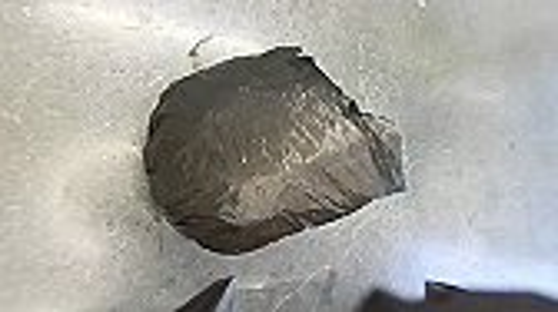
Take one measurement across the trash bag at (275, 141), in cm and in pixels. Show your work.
Real size: about 26.8 cm
Endpoints: (149, 187), (355, 113)
Size in the image = sqrt((355 - 149)^2 + (187 - 113)^2) = 219 px
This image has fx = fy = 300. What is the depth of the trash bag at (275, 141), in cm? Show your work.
Distance from the camera = focal length * real size / size in the image = 300 * 26.8 / 219 = 36.7 cm
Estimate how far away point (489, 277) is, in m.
0.944
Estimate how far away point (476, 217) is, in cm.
93.4
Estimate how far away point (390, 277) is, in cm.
74.7
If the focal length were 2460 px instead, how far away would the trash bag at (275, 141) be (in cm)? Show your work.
Distance from the camera = focal length * real size / size in the image = 2460 * 26.8 / 219 = 301.0 cm
